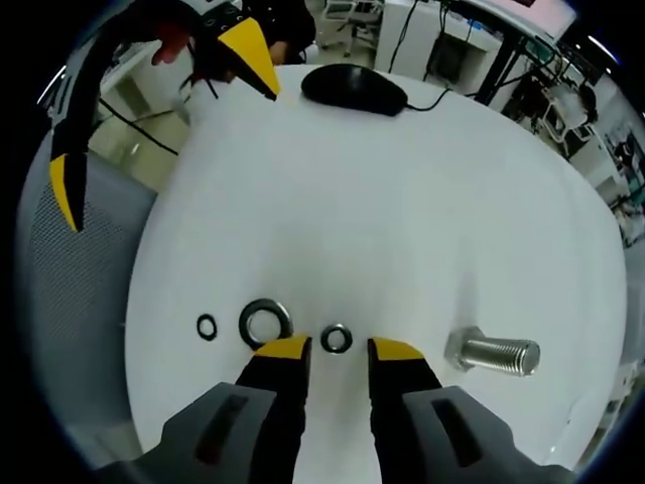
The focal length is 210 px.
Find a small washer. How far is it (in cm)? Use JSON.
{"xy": [333, 328], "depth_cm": 12.6}
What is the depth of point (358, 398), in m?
0.112
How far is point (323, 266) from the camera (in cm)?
13.8
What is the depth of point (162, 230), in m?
0.146
